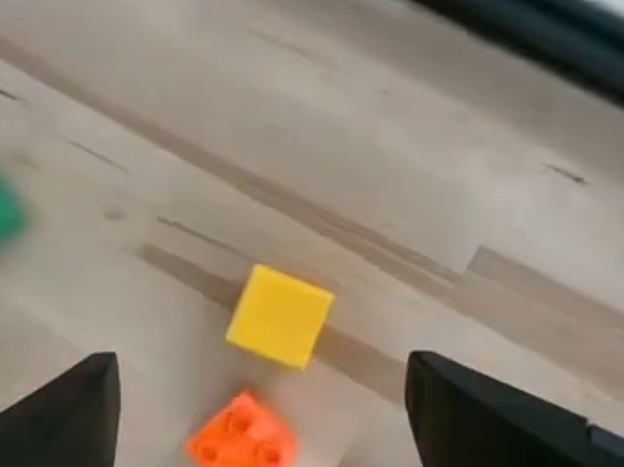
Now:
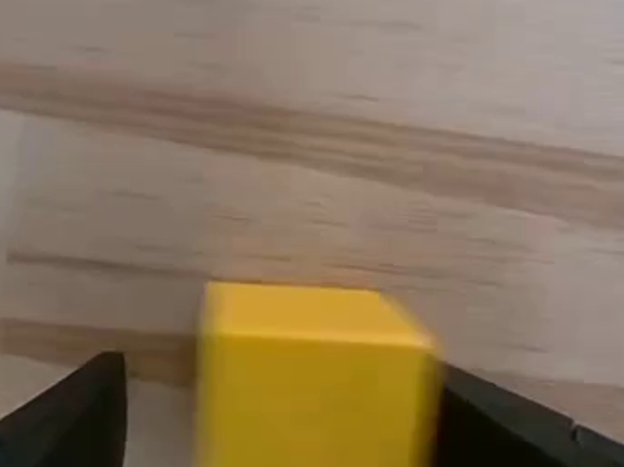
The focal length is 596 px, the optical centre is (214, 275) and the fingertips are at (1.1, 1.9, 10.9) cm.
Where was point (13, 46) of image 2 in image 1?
[191, 133]
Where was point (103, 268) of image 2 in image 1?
[197, 235]
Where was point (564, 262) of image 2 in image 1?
[396, 299]
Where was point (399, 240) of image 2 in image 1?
[330, 267]
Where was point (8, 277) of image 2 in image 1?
[155, 226]
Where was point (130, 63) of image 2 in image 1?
[237, 155]
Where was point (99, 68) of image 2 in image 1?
[223, 153]
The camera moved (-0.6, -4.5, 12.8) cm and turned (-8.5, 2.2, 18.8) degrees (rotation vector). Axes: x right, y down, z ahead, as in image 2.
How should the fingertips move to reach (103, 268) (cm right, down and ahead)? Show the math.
Same point in image 1: (197, 235)
Lens distortion: small
Corrected for the turn = (197, 235) rotated by (8.5, -2.2, -18.8) degrees = (147, 158)
Parallax in y = 158 - 268 = -110 px
Pixels from centre = 158 - 275 = -117 px
Depth = (focal length · move down - pixels from centre · move ahead) / parallax = (596 · (-4.5) - (-117) · 12.8) / (-110) = (-2682 - (-1497.6)) / (-110) = -1184.4 / (-110) = 10.8 cm
Right of the camera = (x - centre x) · depth / focal length = (103 - 214) · 10.8 / 596 = -2.0 cm
Down from the camera = (y - centre y) · depth / focal length = (268 - 275) · 10.8 / 596 = -0.1 cm
From the fingertips = (right, down, depth) - fingertips = (-2.0, -0.1, 10.8) - (1.1, 1.9, 10.9) = (-3.1, -2.0, -0.1) cm
Between the fingers? no
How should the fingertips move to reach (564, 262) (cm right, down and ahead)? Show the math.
Same point in image 1: (396, 299)
Lens distortion: small
Corrected for the turn = (396, 299) rotated by (8.5, -2.2, -18.8) degrees = (357, 156)
Parallax in x = 357 - 564 = -207 px
Pixels from centre = 357 - 214 = 143 px
Depth = (focal length · move right - pixels from centre · move ahead) / parallax = (596 · (-0.6) - 143 · 12.8) / (-207) = (-357.6 - 1830.4) / (-207) = -2188 / (-207) = 10.6 cm
Right of the camera = (x - centre x) · depth / focal length = (564 - 214) · 10.6 / 596 = 6.2 cm
Down from the camera = (y - centre y) · depth / focal length = (262 - 275) · 10.6 / 596 = -0.2 cm
From the fingertips = (right, down, depth) - fingertips = (6.2, -0.2, 10.6) - (1.1, 1.9, 10.9) = (5.1, -2.1, -0.3) cm
Between the fingers? no
